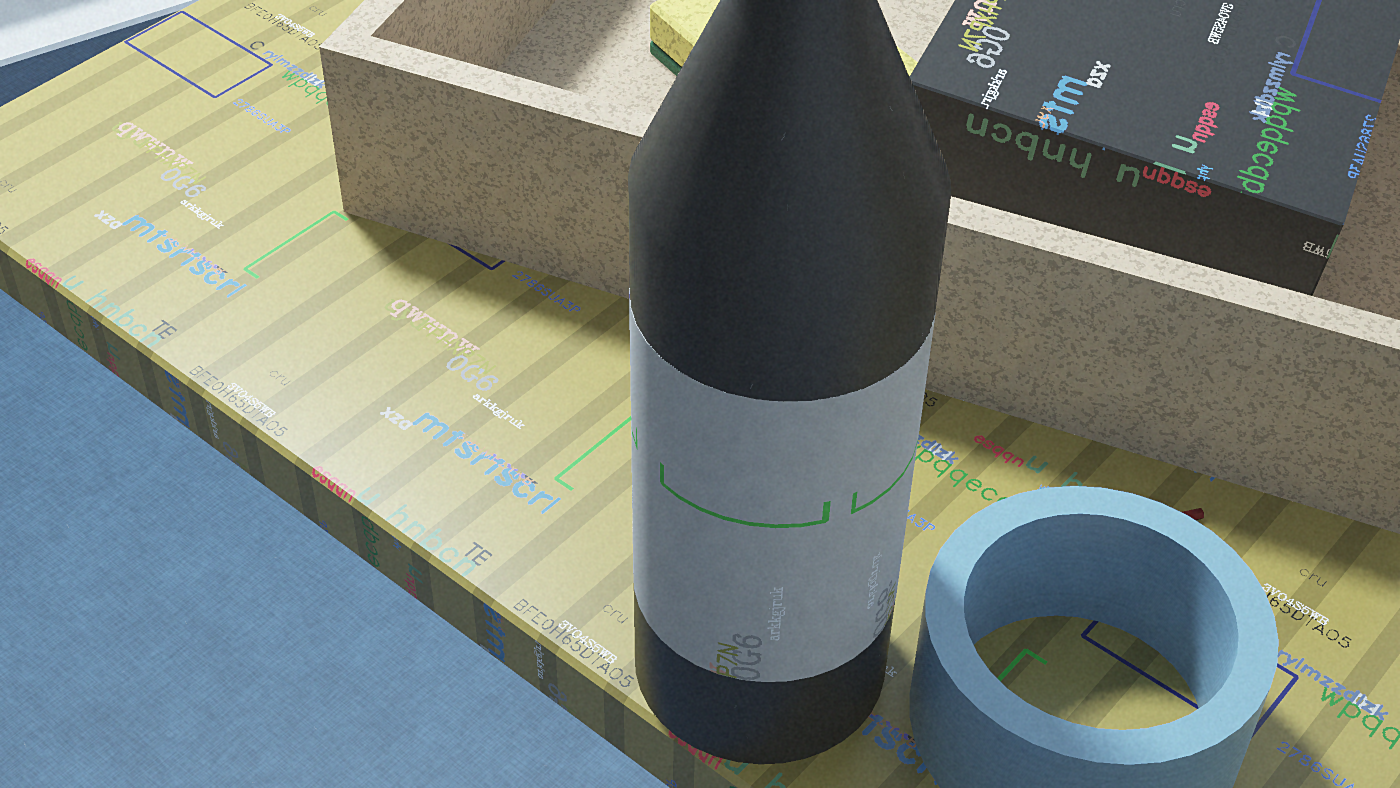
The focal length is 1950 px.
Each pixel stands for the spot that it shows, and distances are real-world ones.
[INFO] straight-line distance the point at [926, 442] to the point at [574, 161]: 154mm
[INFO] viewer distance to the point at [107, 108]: 776mm
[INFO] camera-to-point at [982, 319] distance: 640mm
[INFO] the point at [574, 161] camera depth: 667mm
